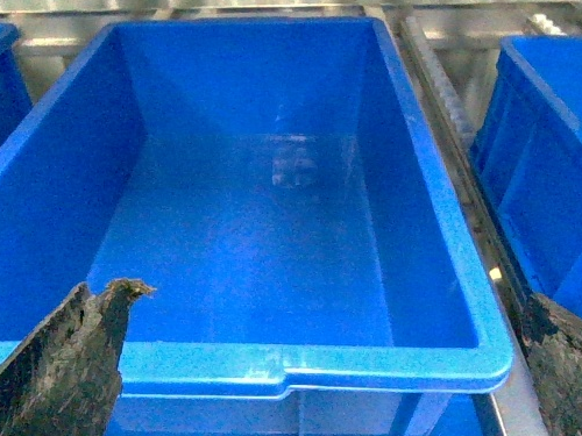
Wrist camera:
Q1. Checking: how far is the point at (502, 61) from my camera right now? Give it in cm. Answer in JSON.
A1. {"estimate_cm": 54.2}

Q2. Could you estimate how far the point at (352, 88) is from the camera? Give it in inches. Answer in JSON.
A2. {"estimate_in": 26.0}

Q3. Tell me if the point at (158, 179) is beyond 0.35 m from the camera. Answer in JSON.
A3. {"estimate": true}

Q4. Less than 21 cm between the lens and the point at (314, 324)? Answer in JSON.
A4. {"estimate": false}

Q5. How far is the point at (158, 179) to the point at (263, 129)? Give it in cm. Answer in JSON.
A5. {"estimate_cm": 17.3}

